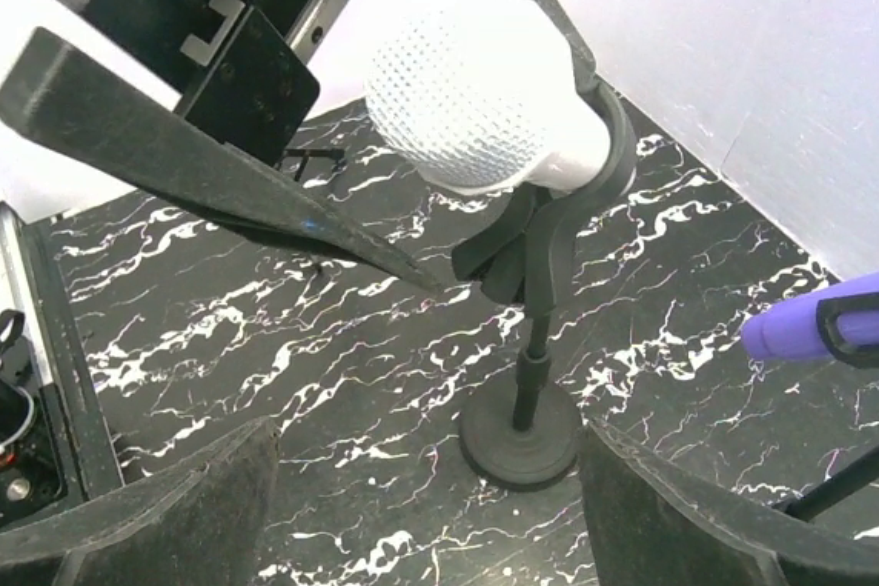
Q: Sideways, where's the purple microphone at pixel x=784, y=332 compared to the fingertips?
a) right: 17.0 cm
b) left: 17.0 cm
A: a) right: 17.0 cm
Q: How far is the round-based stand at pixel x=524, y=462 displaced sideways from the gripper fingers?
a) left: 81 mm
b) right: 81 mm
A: b) right: 81 mm
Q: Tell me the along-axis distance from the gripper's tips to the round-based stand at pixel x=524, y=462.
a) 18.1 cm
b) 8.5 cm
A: a) 18.1 cm
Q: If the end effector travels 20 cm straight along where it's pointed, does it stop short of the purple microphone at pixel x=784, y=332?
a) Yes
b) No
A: b) No
